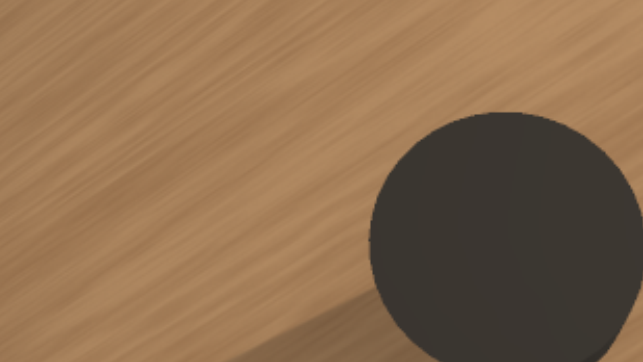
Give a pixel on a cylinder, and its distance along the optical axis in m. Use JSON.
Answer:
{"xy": [508, 248], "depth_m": 0.075}

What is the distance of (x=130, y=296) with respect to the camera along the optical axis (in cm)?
15.4

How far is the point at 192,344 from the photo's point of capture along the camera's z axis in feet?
0.481

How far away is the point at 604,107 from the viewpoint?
0.131 m

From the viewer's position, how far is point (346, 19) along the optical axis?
0.153 meters

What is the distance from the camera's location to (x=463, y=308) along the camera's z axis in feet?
0.247

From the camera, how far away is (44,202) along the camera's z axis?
167mm
